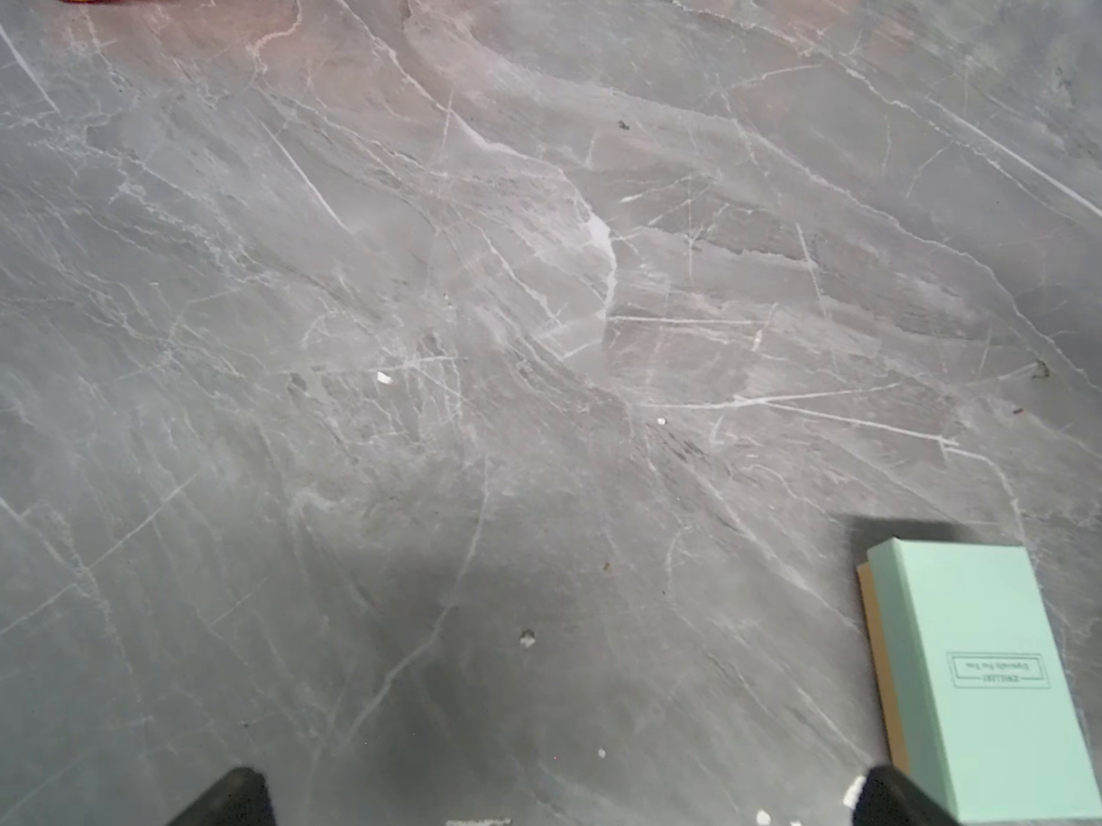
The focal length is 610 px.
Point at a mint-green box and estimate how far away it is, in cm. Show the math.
Position in the image: (996, 749)
Endpoints: (897, 697), (1061, 666)
Size in pixels = sqrt((1061 - 897)**2 + (697 - 666)**2) = 167 px
Real size ~ 5.4 cm
Depth = focal length * real size / size in pixels = 610 * 5.4 / 167 = 19.7 cm
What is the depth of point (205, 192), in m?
0.245
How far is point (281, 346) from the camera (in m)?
0.225
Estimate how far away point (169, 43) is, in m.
0.272
